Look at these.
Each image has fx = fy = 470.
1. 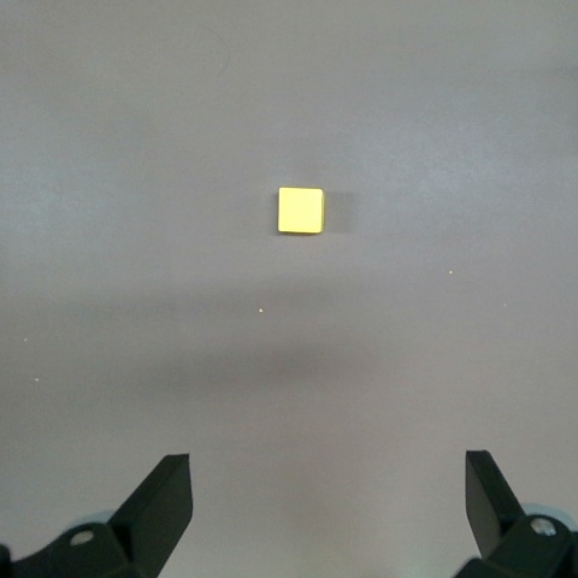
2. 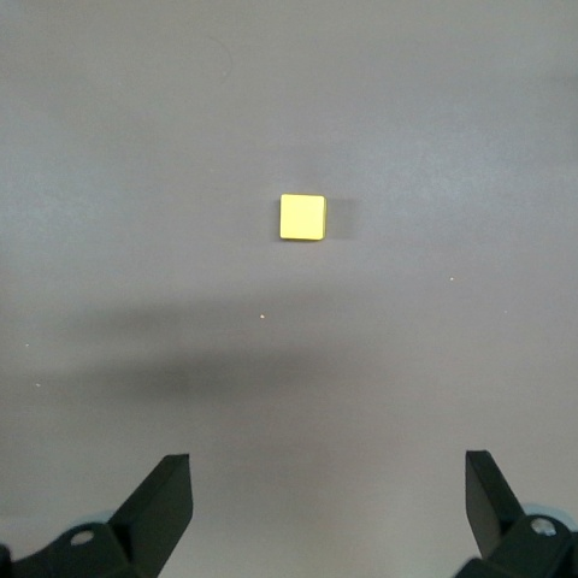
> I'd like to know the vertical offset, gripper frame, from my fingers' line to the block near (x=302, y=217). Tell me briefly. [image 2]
Around 10.0 cm up, I think.
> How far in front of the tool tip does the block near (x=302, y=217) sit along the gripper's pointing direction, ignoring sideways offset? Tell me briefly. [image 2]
Estimated 37.8 cm.
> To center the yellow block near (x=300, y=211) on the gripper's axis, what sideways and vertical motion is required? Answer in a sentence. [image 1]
Slide 5.2 cm to the left and 10.7 cm up.
